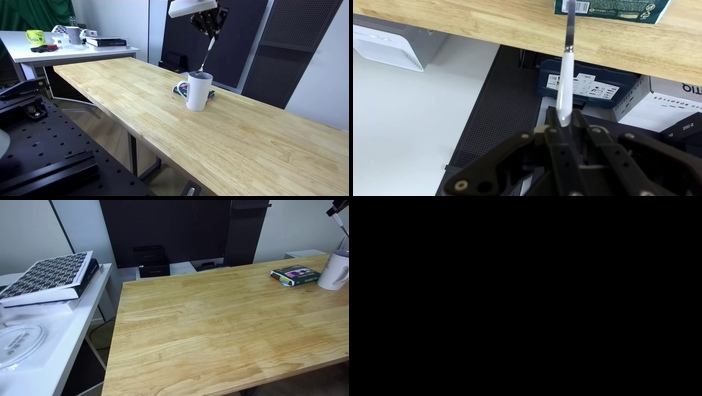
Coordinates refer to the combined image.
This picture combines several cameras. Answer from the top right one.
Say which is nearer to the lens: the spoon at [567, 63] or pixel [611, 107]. The spoon at [567, 63].
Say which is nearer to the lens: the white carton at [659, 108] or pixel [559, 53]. Pixel [559, 53].
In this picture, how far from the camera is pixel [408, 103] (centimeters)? 95.2 cm.
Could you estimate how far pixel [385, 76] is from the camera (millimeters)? 1014 mm.
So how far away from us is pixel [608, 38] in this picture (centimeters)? 37.7 cm.
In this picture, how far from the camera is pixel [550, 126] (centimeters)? 13.5 cm.
